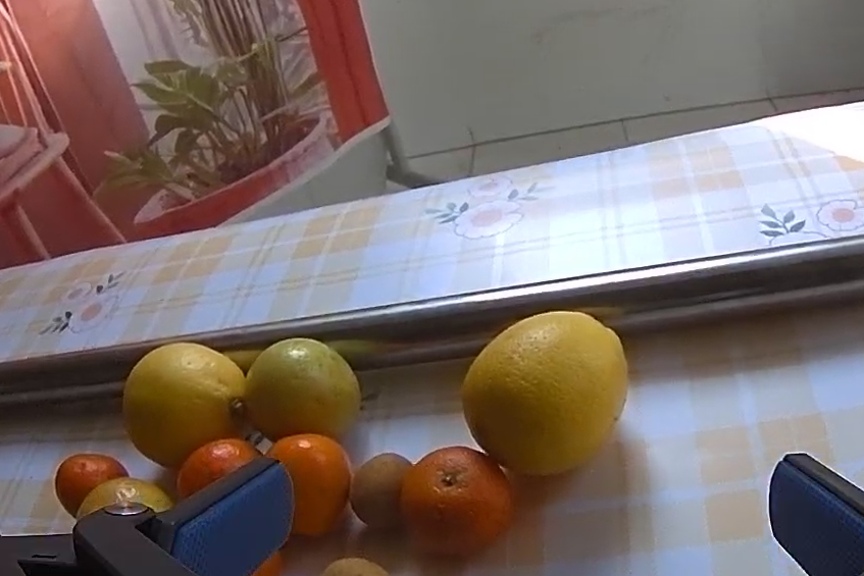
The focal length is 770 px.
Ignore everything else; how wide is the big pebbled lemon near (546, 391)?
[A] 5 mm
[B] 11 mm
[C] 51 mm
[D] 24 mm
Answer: C
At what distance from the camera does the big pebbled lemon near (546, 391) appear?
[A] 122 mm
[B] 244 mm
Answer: B
